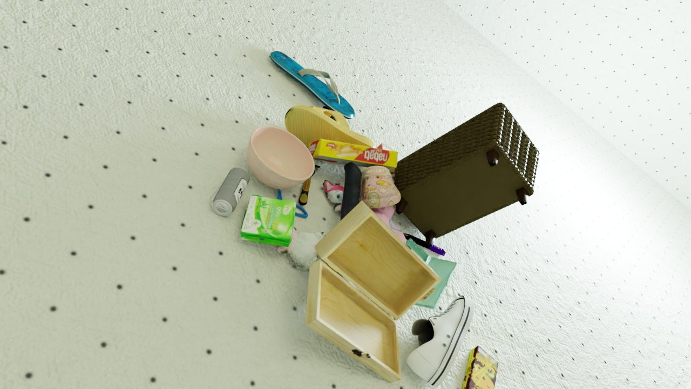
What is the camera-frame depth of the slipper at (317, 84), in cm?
138.4
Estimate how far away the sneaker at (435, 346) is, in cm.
101.6
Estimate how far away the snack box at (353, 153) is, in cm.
119.1
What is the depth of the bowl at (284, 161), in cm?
106.3
